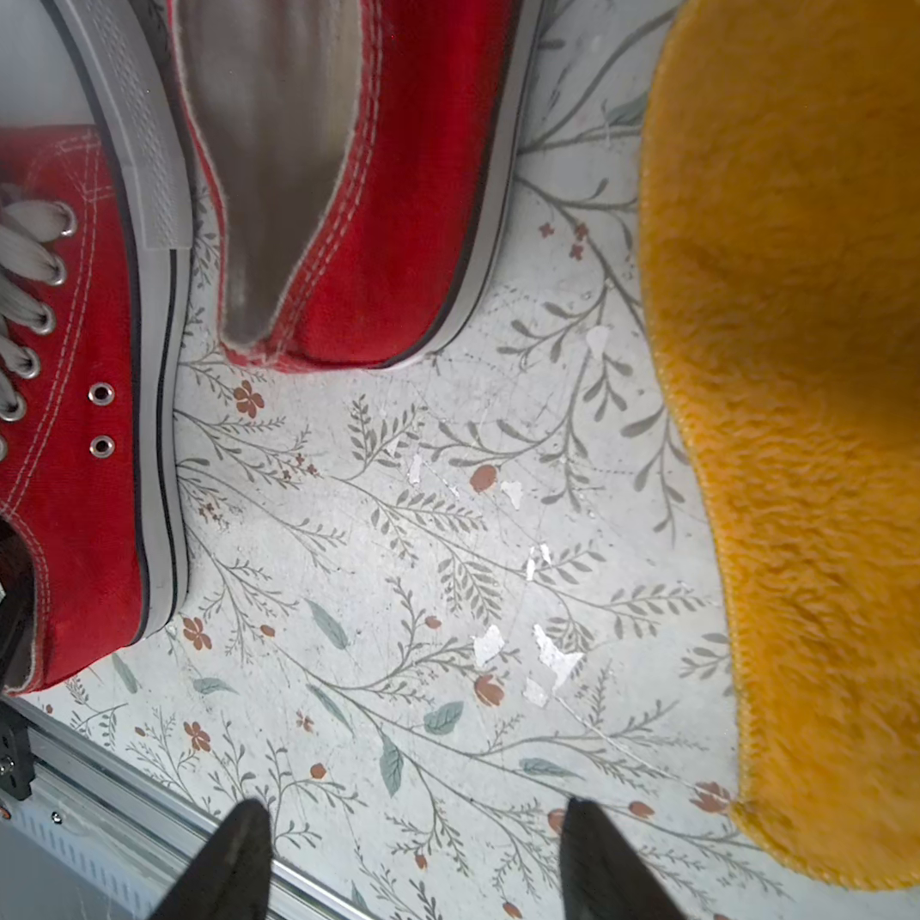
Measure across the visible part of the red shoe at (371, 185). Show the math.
Physical span ~ 7.8 cm
Opposite edges: (210, 185), (508, 185)
Span in pixels = 508 - 210 = 298 px
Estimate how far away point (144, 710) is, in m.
0.332
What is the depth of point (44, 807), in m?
0.421
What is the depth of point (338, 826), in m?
0.287
